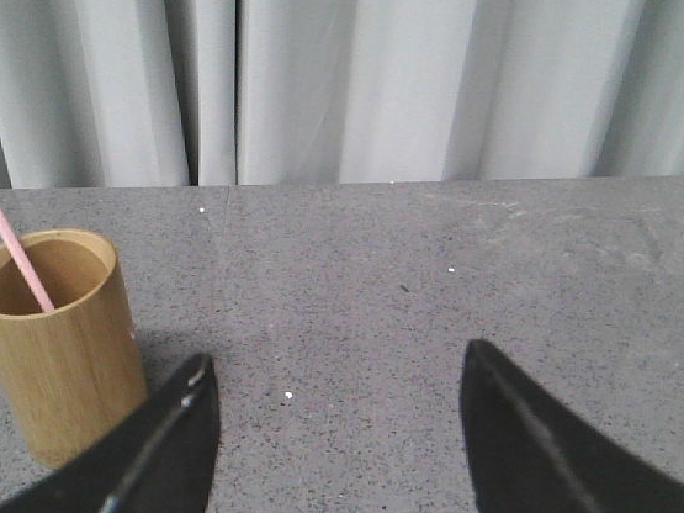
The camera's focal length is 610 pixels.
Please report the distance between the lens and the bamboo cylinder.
31.9 centimeters
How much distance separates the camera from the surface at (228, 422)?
41.8 centimeters
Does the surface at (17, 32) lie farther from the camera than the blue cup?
Not visible
